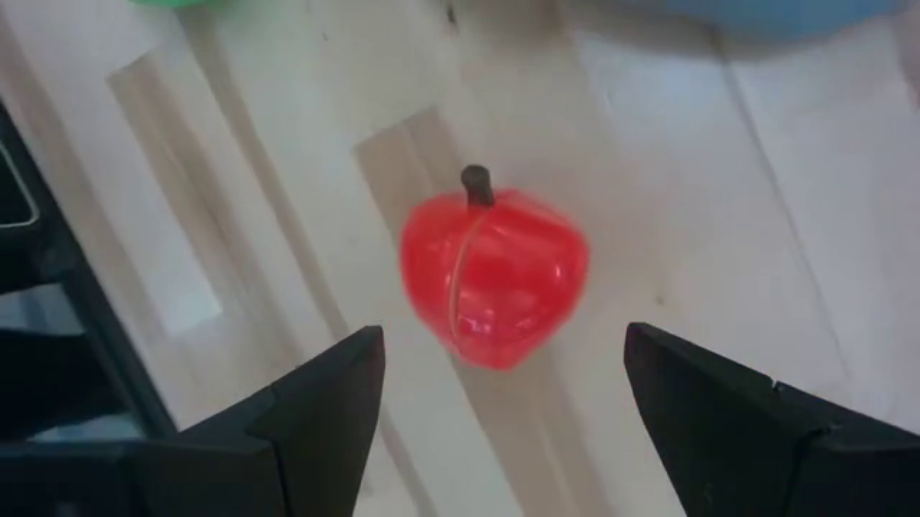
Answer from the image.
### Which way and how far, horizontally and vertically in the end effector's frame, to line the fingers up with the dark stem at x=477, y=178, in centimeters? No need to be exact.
Move 1 centimeter left and 3 centimeters up.

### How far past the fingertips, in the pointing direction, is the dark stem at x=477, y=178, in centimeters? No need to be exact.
Something like 4 centimeters.

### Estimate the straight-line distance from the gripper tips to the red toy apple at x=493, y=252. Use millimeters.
approx 28 millimeters

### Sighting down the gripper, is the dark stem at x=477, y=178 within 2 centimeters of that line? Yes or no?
no

